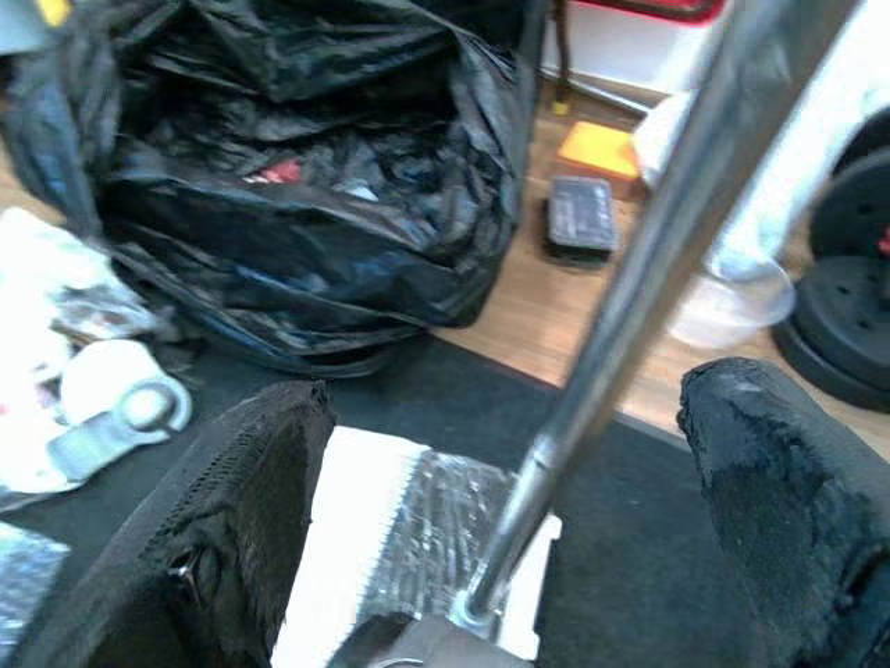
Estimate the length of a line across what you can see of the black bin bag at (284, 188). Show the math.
True size ≈ 44.1 cm
Endpoints: (29, 188), (520, 188)
Apparent size = 520 - 29 = 491 px
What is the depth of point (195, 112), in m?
0.668
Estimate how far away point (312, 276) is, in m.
0.519
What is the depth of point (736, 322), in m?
0.684
